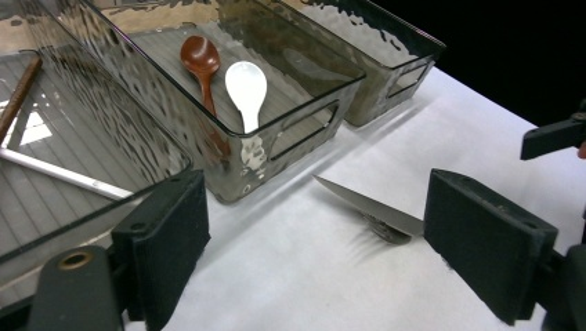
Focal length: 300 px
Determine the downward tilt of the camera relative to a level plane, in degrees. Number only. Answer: 46
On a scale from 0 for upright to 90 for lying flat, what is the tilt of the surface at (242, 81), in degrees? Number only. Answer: 74
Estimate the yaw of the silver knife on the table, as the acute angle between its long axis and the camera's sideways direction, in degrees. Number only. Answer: 17
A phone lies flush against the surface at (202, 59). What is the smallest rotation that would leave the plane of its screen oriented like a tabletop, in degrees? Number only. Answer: 11
